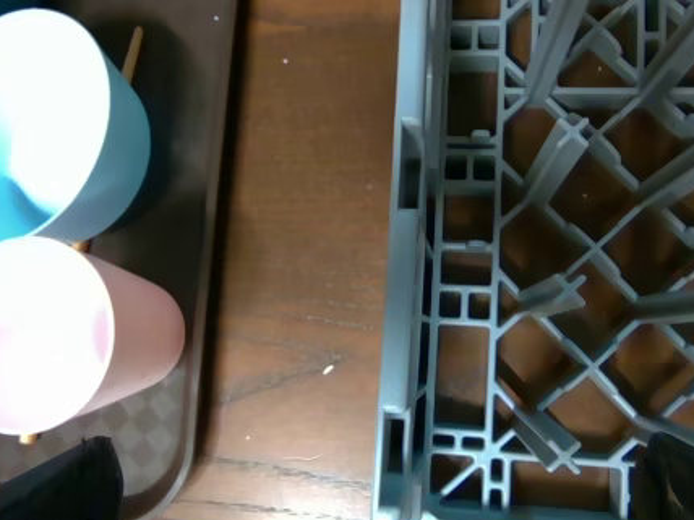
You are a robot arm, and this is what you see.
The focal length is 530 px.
fingers to the pinkish-white cup forward along the approach axis = 0.15 m
the pinkish-white cup horizontal side vs hand = left
